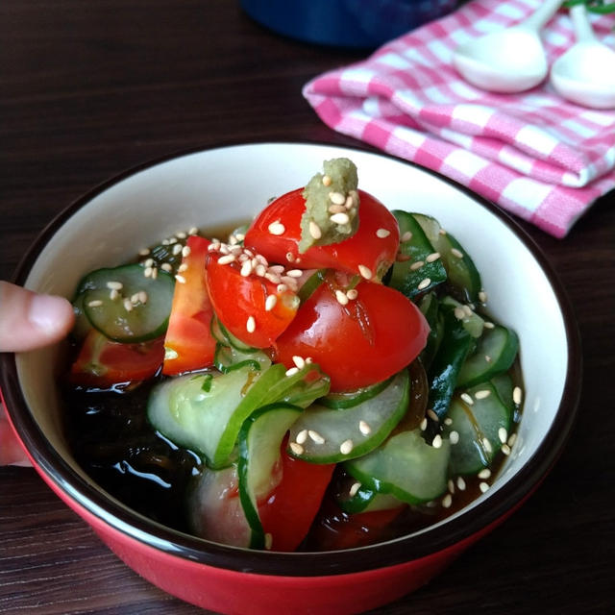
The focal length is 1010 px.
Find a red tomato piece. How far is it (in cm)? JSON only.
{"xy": [333, 252], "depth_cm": 22.4}
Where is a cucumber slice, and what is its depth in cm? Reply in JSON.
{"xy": [260, 460], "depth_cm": 21.8}
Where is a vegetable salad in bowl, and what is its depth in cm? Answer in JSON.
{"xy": [296, 374], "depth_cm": 21.9}
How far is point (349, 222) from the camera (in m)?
0.21
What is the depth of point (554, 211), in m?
0.33
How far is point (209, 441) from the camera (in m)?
0.23
